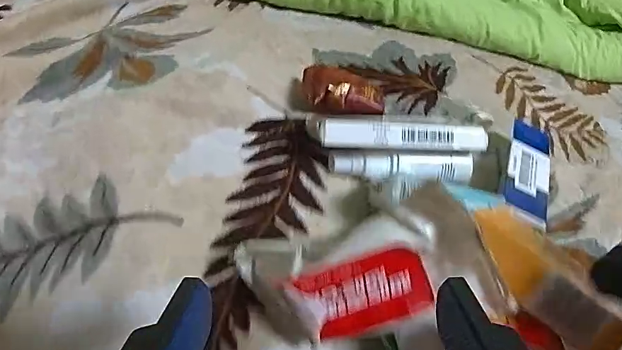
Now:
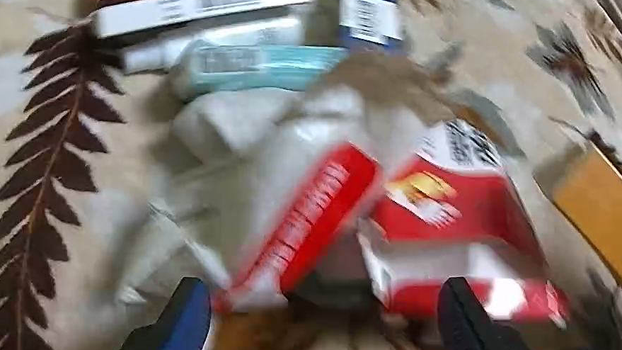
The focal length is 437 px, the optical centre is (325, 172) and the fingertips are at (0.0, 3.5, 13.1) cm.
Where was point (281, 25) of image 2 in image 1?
[460, 161]
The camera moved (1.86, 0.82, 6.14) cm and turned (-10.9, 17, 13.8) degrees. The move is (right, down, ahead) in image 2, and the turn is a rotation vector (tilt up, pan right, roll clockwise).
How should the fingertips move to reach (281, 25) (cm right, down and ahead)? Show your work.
Match in image 1: (460, 161)
Lens distortion: too large to triangulate
Depth ≈ 22.9 cm
Right of the camera ≈ -2.4 cm
Down from the camera ≈ -8.1 cm
From the fingertips = (right, down, depth) - fingertips = (-2.4, -8.1, 22.9) - (0.0, 3.5, 13.1) = (-2.4, -11.6, 9.8) cm
Between the fingers? no
